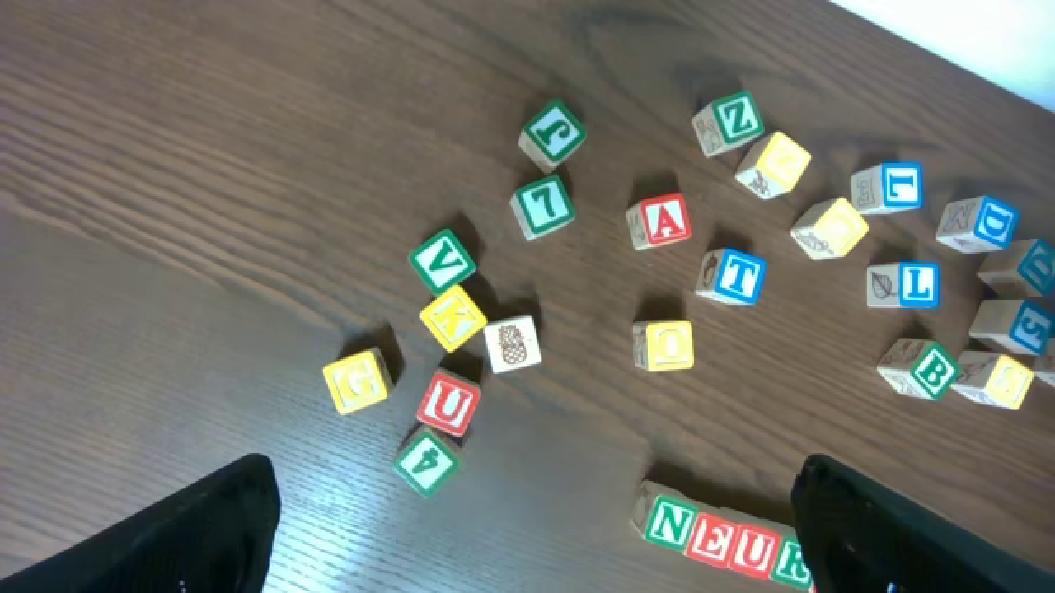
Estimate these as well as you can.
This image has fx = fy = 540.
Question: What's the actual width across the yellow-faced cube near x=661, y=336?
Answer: Roughly 4 centimetres

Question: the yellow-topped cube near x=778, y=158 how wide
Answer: Roughly 4 centimetres

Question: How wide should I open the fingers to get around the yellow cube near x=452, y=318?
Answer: Roughly 3 centimetres

